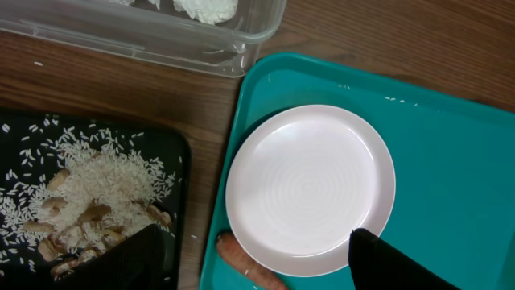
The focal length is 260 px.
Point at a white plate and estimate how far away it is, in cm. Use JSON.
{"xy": [310, 190], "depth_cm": 29.3}
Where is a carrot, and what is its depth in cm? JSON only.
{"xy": [236, 258], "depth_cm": 26.7}
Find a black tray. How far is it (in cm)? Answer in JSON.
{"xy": [162, 143], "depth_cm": 26.3}
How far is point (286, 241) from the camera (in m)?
0.296
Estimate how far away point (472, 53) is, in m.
0.312
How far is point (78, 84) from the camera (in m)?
0.248
